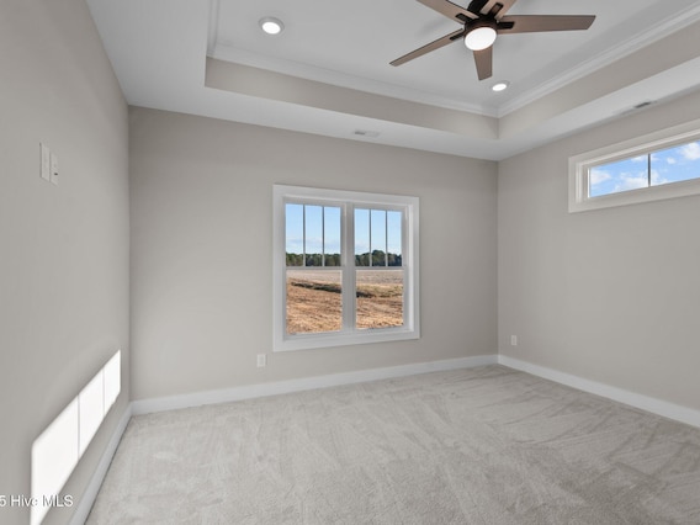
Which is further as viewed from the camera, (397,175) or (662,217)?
(397,175)

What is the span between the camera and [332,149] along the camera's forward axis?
12.7 ft

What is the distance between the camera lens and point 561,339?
3.93 m

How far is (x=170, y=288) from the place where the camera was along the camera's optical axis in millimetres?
3253

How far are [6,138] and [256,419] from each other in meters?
2.52

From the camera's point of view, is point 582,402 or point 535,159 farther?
point 535,159

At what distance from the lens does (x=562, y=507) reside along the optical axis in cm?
189

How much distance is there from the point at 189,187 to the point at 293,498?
2.63 meters

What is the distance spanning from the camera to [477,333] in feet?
15.1

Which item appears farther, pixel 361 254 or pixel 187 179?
pixel 361 254

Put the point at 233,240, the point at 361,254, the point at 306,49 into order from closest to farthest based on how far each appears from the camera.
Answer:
the point at 306,49, the point at 233,240, the point at 361,254

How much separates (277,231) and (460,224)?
2.29m

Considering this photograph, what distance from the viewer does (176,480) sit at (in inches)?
85.7

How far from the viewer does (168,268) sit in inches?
128

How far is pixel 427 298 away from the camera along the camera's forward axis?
14.2 feet

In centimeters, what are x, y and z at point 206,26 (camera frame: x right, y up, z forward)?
(-87, 143, 222)

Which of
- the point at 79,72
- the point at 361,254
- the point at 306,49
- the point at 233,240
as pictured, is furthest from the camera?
the point at 361,254

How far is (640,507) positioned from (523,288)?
9.04ft

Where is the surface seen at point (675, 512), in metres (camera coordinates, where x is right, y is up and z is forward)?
(1.68, -1.29, 1.86)

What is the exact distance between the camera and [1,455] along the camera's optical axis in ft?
3.55

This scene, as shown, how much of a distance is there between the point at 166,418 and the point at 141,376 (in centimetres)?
44

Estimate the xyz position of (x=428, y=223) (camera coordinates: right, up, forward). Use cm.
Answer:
(94, 47, 435)

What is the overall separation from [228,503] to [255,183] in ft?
8.59
